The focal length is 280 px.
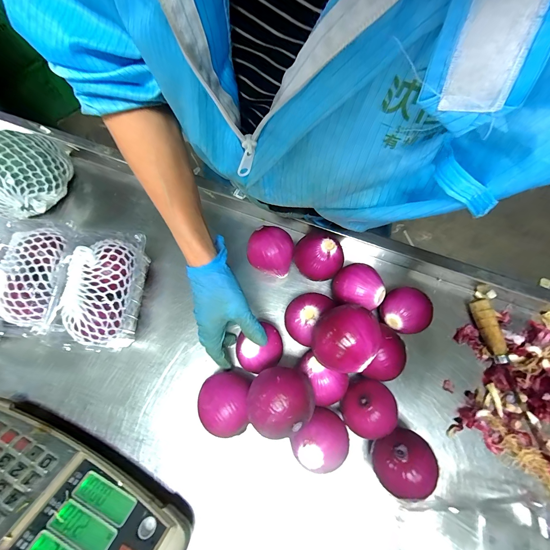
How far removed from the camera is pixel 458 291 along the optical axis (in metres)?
0.454

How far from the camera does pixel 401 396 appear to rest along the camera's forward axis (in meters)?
0.406

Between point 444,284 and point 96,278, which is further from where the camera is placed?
point 444,284

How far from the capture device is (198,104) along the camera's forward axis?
206 mm

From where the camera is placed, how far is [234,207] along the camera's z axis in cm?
48.8

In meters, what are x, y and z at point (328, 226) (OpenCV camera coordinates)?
(0.087, -0.078, 0.450)

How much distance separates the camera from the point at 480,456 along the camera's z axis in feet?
1.243

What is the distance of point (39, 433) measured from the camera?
14.17 inches

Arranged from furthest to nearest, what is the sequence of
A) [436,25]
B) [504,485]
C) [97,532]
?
1. [504,485]
2. [97,532]
3. [436,25]

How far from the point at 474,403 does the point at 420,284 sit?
183 mm

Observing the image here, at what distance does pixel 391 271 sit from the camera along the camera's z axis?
0.471 metres

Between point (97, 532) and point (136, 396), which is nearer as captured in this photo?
point (97, 532)

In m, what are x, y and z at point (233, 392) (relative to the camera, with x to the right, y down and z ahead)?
(-0.051, 0.145, 0.341)

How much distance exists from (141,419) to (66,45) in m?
0.426

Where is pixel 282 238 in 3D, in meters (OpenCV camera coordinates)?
(0.011, -0.054, 0.411)

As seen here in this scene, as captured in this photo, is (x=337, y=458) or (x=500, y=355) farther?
(x=500, y=355)

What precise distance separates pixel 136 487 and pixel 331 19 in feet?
1.590

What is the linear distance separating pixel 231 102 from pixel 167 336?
13.91 inches

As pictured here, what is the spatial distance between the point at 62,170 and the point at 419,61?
57.3 centimetres

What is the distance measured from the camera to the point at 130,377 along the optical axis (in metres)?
0.413

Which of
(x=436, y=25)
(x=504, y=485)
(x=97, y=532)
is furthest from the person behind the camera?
(x=504, y=485)

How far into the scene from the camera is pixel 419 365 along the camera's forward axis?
417mm

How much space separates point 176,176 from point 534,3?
0.284m
